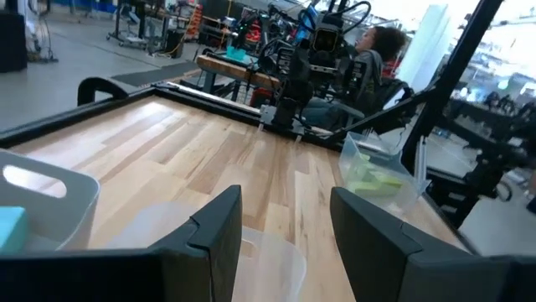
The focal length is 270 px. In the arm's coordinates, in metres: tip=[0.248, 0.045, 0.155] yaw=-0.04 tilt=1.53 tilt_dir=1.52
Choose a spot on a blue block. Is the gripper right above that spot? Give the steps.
Blue block: at (13, 217)
Spot straight below the gripper: below the picture
Error right in the picture ≈ -0.191 m
Error up in the picture ≈ 0.087 m
Picture right, in the arm's axes = (cos(yaw), sin(yaw)) = (cos(-0.04), sin(-0.04)) = (0.999, -0.040)
Picture up, in the arm's axes = (-sin(yaw), cos(yaw)) = (0.040, 0.999)
Move = error right × picture right + error up × picture up = -0.191 × (0.999, -0.040) + 0.087 × (0.040, 0.999) = (-0.187, 0.095) m
New position = tip + move = (0.248, 0.045) + (-0.187, 0.095) = (0.061, 0.140) m
Length of the move = √((-0.187)² + 0.095²) = 0.210 m
Lined up (within 0.02 m)? 0.210 ≥ 0.02, so no
